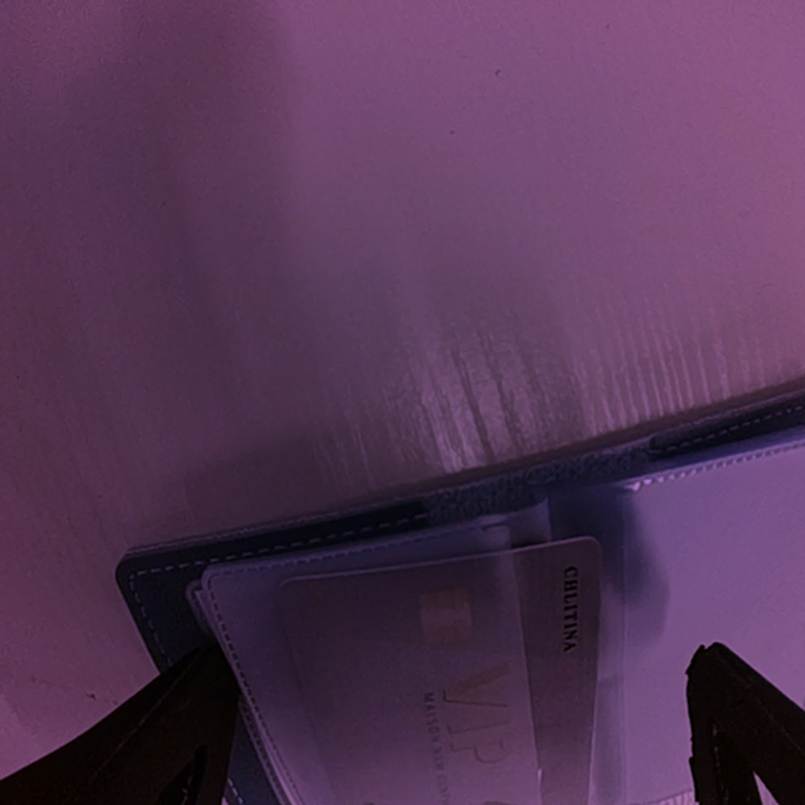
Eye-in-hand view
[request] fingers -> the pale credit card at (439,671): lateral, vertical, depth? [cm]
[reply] left by 0.3 cm, up by 0.4 cm, forward by 0.1 cm
